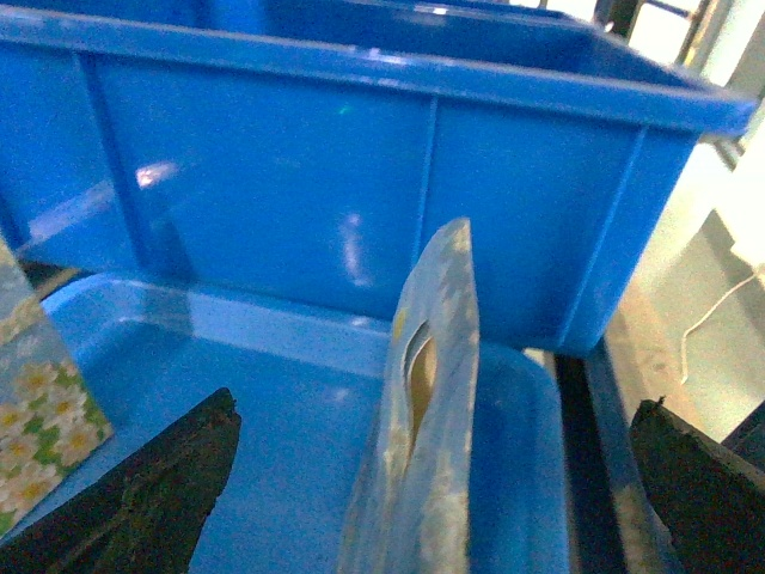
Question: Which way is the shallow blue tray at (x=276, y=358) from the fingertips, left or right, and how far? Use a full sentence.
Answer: For the fingers to line up with the shallow blue tray at (x=276, y=358), the hand should shift 88 millimetres to the left.

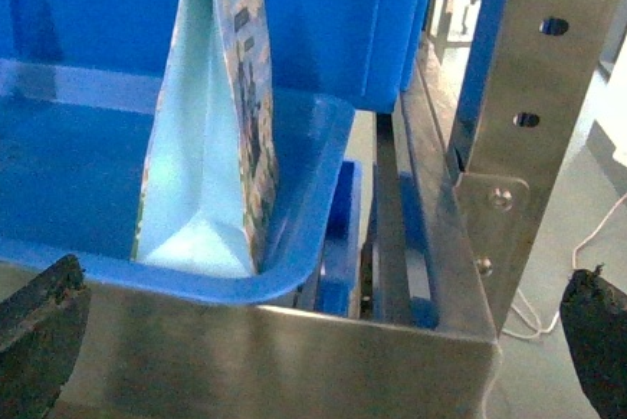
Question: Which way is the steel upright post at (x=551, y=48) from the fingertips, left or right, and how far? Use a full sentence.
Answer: For the fingers to line up with the steel upright post at (x=551, y=48), the hand should shift 118 millimetres to the right.

